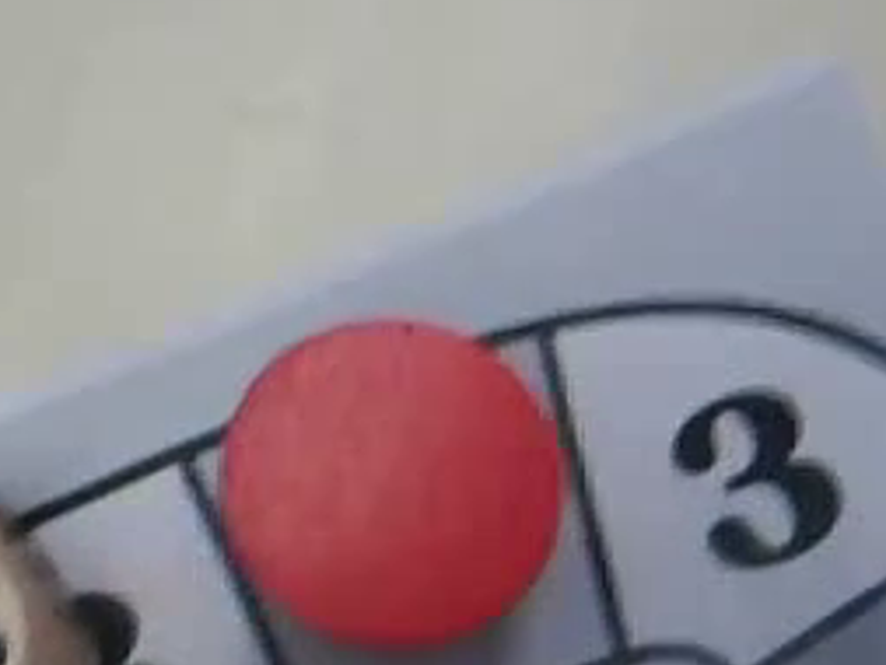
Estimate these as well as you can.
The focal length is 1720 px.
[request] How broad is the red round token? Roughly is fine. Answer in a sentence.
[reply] I'd estimate 32 mm.
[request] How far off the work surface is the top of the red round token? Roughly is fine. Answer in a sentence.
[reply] Its top is 55 mm up.
